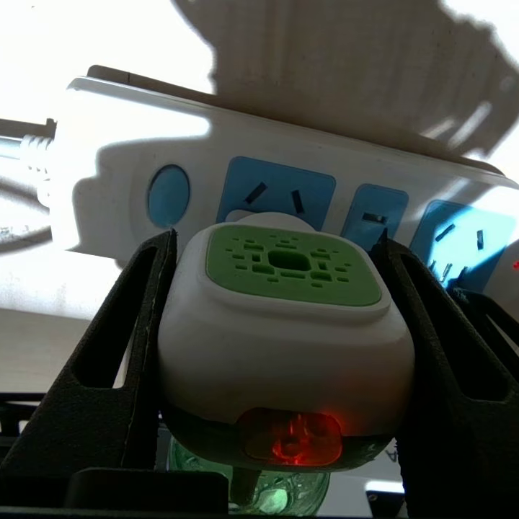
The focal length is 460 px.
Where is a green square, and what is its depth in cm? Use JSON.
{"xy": [267, 262], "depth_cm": 8.9}
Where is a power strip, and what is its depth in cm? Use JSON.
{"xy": [164, 163], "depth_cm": 15.0}
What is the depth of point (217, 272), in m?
0.086
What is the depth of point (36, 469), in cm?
6.2
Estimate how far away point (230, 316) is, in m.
0.080
